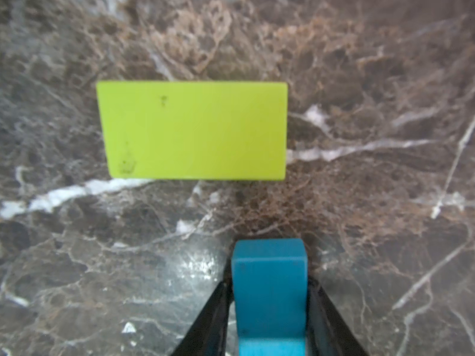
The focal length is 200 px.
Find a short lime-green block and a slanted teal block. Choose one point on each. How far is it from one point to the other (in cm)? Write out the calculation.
Short lime-green block: at (200, 130), depth ~ 6.6 cm
Slanted teal block: at (268, 262), depth ~ 7.6 cm
Gap in the image plane ~ 4.9 cm
Depth gap = 7.6 - 6.6 = 1.0 cm
Straight-line distance = sqrt(gap in the image plane**2 + depth gap**2) = sqrt(4.9**2 + 1.0**2) = 5.0 cm
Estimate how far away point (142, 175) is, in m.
0.070
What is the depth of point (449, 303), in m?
0.099
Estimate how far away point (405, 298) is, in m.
0.098
